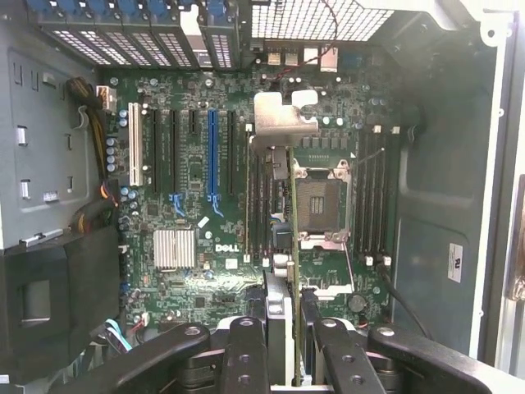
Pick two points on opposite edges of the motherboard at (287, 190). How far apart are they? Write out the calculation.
True span ≈ 30.6 cm
Opposite edges: (120, 196), (396, 187)
Apparent span = √((396 - 120)² + (196 - 187)²) = 276 px
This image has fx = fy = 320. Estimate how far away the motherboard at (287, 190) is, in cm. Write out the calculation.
Depth = focal length · true span / apparent span = 320 · 30.6 / 276 = 35.5 cm
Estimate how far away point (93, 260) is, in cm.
28.5
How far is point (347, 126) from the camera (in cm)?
35.3
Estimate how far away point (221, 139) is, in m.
0.348
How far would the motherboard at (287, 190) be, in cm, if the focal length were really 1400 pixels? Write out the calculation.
Depth = focal length · true span / apparent span = 1400 · 30.6 / 276 = 155.2 cm
